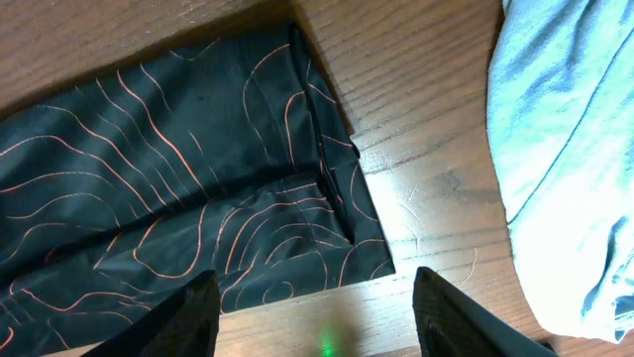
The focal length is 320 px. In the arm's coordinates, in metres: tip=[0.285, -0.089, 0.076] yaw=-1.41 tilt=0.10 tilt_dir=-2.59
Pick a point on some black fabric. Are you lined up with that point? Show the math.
Black fabric: pixel (181, 174)
Spot straight below the gripper: (308, 167)
Offset right in the picture ≈ -0.069 m
Offset up in the picture ≈ -0.009 m
Picture right, in the arm's axes = (cos(yaw), sin(yaw)) = (cos(-1.41), sin(-1.41)) = (0.160, -0.987)
Picture up, in the arm's axes = (-sin(yaw), cos(yaw)) = (0.987, 0.160)
Move = offset right × picture right + offset up × picture up = -0.069 × (0.160, -0.987) + (-0.009) × (0.987, 0.160) = (-0.020, 0.067) m
Target = tip + move = (0.285, -0.089) + (-0.020, 0.067) = (0.265, -0.022) m
Distance to move = √((-0.020)² + 0.067²) = 0.070 m
Lined up (within 0.02 m)? 0.070 ≥ 0.02, so no
